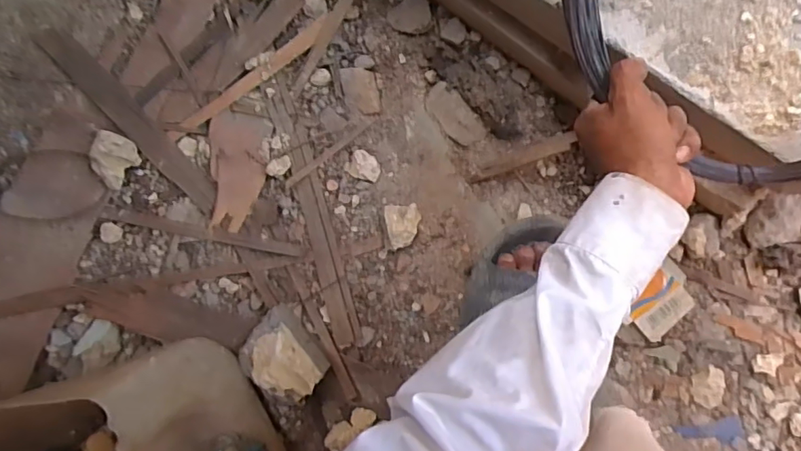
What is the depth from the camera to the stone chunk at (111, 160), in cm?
58.5
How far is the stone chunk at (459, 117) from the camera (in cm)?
57.1
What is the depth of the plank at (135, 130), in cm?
58.5
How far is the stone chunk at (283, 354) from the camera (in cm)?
57.4
